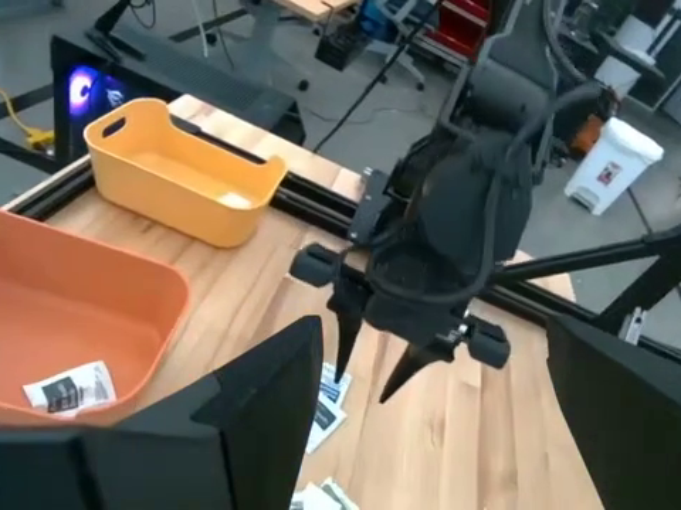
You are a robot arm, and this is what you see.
1. Would you need to slide right to line up with the orange bin at (57, 303)? True or false?
False
2. how far to strafe and how far to raise or lower to aim at the thin white packet at (78, 388)
Left 272 mm; down 172 mm
3. Determine the axial distance between the fingertips and the orange bin at (57, 303).
280 mm
